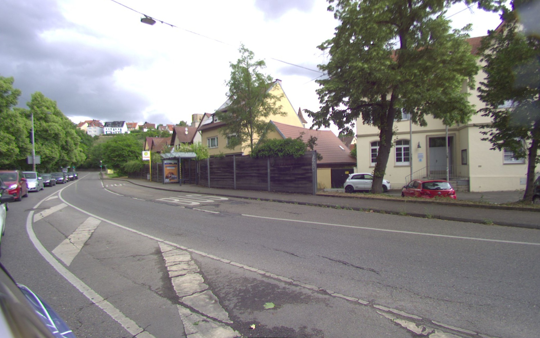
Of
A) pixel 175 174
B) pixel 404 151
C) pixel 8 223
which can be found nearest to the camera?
pixel 8 223

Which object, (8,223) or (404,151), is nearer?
(8,223)

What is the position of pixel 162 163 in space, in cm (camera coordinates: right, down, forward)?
(-1130, -49, 3071)

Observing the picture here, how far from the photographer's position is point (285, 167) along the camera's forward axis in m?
14.5

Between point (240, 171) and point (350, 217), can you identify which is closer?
point (350, 217)

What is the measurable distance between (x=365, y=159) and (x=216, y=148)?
1947 centimetres

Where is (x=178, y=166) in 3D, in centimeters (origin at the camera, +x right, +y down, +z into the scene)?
(-839, -13, 2705)

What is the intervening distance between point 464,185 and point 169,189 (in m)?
21.0

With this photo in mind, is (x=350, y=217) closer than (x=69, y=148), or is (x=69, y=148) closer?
(x=350, y=217)

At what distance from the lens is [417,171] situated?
2309cm

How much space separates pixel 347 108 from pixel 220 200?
8981mm

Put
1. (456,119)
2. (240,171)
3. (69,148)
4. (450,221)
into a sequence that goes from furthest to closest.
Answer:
(69,148)
(240,171)
(456,119)
(450,221)

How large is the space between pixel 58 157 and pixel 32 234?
5301cm

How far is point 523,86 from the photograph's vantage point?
8.49 m

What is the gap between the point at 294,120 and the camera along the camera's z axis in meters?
40.1

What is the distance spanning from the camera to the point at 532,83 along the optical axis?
7.91 meters

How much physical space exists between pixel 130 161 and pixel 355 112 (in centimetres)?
4402

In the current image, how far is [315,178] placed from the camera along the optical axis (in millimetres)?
13189

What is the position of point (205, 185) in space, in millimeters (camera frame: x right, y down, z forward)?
(-4409, 1215, 20614)

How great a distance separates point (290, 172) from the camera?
14254 mm

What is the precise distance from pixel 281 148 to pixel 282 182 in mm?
1790

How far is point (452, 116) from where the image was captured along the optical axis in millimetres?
13794

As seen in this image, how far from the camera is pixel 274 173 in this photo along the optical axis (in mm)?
15092
